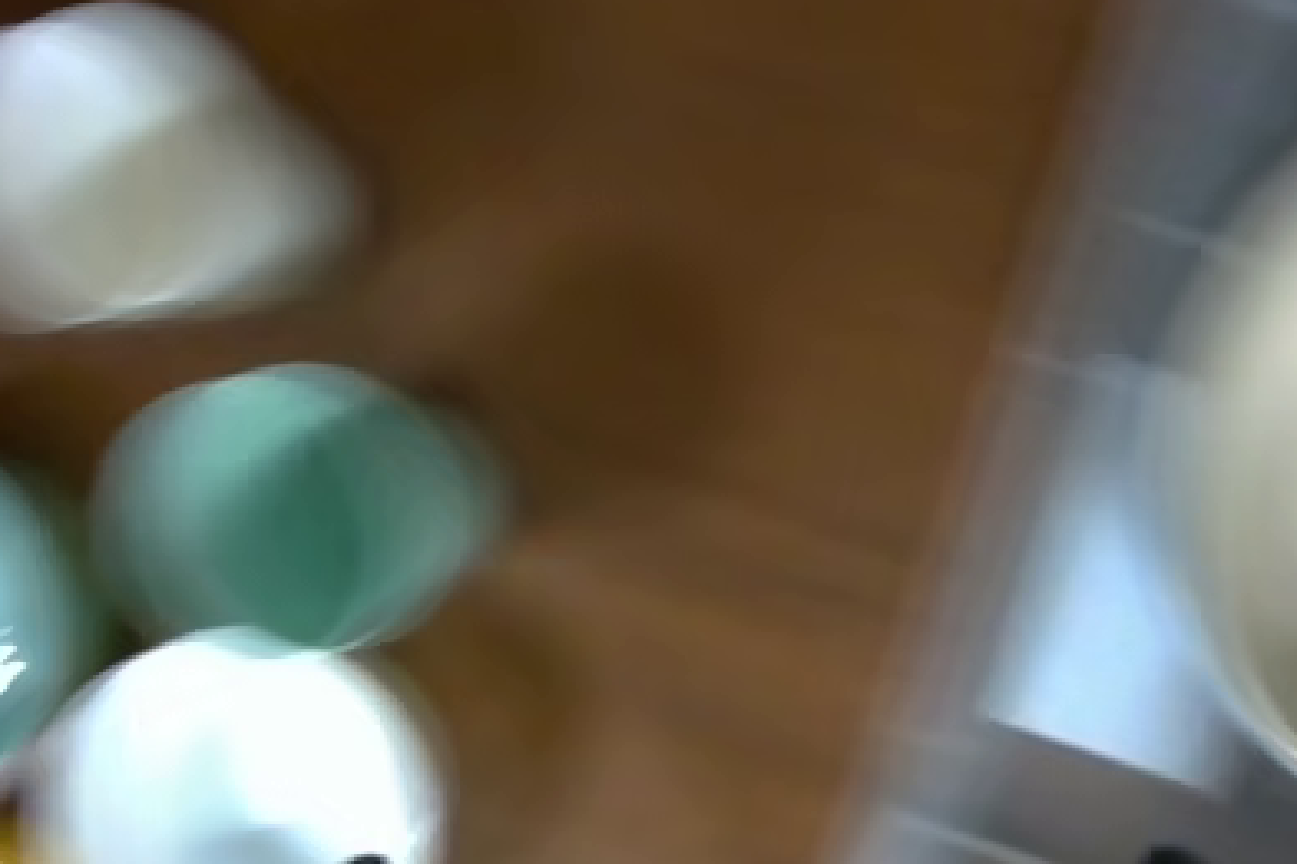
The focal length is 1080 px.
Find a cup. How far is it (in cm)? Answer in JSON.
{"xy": [302, 498], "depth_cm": 30.2}
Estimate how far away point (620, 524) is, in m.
0.355
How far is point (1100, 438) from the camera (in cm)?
34.0
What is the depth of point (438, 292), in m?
0.352
